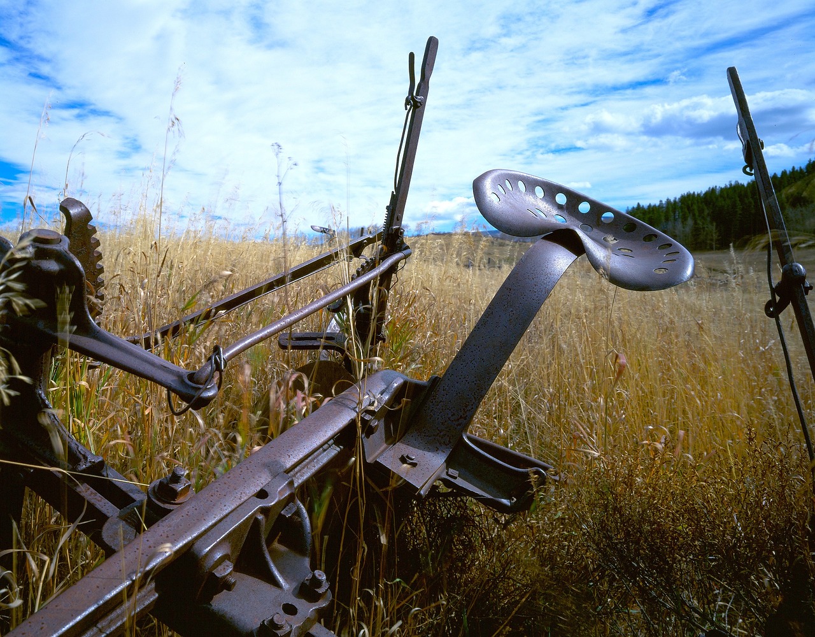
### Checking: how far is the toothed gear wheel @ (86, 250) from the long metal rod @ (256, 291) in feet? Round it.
~2 ft.

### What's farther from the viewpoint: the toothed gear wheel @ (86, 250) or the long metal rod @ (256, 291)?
The long metal rod.

